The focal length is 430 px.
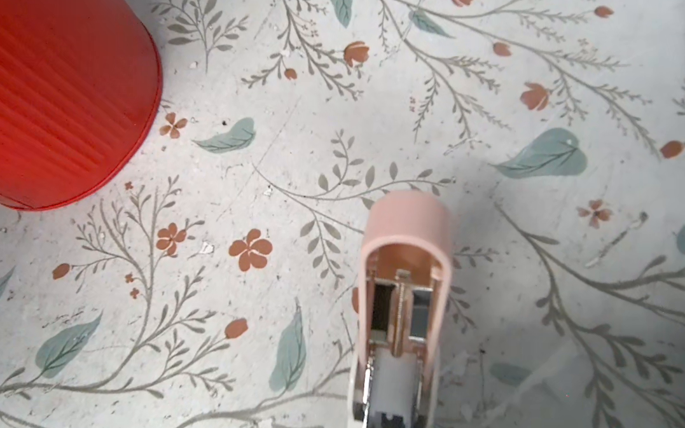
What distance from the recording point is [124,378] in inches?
6.53

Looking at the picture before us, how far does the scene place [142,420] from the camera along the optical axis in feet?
0.526

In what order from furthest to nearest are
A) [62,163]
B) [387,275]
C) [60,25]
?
[62,163], [60,25], [387,275]

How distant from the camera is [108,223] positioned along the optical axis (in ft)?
0.609

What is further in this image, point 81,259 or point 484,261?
point 81,259

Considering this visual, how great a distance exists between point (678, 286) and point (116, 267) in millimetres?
215

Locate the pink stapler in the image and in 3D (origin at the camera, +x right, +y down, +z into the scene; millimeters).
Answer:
(404, 262), at (14, 11, 99)

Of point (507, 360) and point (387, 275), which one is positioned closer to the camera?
point (387, 275)

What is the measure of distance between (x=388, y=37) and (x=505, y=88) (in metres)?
0.055

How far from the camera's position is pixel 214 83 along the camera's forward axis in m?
0.198

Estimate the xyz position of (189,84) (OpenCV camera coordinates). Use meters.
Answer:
(-0.071, -0.056, 0.200)

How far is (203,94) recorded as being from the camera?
0.198 metres

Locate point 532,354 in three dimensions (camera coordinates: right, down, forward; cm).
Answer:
(6.6, 4.6, 15.0)

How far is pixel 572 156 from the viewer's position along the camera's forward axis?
0.167 metres

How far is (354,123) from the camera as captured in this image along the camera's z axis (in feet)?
0.602

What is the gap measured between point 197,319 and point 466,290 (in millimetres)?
105

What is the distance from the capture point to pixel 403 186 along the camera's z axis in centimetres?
17.3

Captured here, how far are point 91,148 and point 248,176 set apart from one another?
0.064 meters
